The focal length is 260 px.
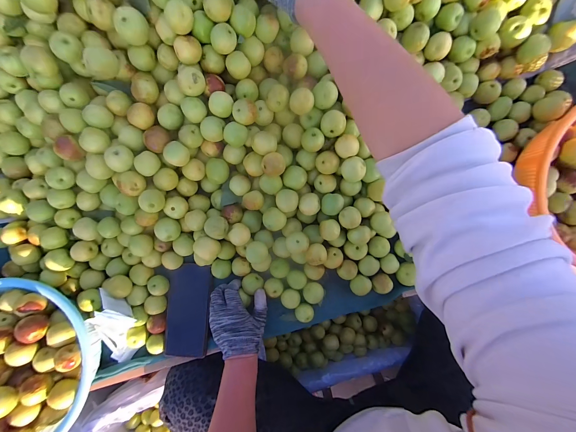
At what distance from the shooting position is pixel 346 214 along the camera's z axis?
0.407m

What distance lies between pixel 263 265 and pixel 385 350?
408 millimetres

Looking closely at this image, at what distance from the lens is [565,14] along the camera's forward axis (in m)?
0.404

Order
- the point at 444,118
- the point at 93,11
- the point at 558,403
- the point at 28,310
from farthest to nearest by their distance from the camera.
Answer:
the point at 28,310 → the point at 93,11 → the point at 444,118 → the point at 558,403

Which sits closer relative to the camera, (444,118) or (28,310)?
(444,118)

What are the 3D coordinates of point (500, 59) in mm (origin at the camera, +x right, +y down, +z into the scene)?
(354, -261, 431)

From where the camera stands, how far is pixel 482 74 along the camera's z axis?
436 mm

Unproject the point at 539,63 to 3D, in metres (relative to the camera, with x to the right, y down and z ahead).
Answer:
(0.415, -0.251, 0.425)

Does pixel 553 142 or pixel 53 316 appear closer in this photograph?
pixel 553 142

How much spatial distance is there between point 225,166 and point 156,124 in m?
0.119

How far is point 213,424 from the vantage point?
37.4cm

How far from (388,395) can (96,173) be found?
0.645 metres

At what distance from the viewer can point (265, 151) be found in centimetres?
38.8

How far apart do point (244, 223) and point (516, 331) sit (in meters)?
0.360

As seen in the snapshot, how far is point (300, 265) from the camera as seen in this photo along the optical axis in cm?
46.0

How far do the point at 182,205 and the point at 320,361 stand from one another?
486 mm

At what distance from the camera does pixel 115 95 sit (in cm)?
38.2

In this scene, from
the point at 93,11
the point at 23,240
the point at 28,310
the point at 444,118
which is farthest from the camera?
the point at 23,240

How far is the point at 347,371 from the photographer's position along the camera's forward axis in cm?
60.8

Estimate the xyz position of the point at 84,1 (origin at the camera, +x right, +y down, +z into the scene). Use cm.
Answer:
(-26.4, -27.8, 33.5)

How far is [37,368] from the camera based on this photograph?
1.265ft

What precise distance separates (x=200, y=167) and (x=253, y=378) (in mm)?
355

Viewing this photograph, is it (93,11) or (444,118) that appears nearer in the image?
(444,118)
